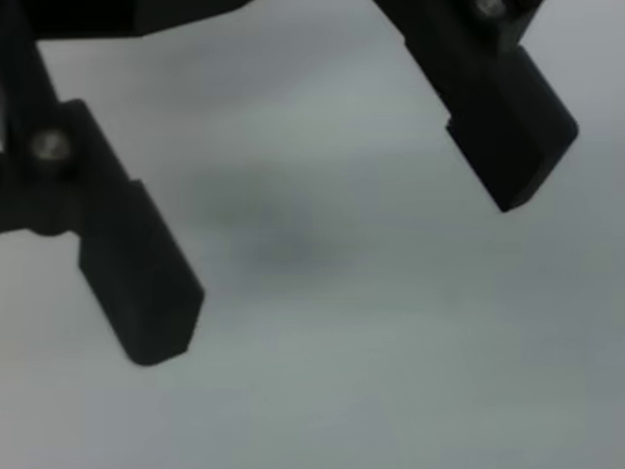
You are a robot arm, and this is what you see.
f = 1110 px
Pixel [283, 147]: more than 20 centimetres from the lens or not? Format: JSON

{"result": true}

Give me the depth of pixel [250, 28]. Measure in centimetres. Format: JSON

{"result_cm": 31}

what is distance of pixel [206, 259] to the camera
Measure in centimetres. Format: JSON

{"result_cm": 26}

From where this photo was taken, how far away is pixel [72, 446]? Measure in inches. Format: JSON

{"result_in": 9}

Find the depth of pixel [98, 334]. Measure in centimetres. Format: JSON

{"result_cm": 25}

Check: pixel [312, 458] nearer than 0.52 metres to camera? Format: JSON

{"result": true}

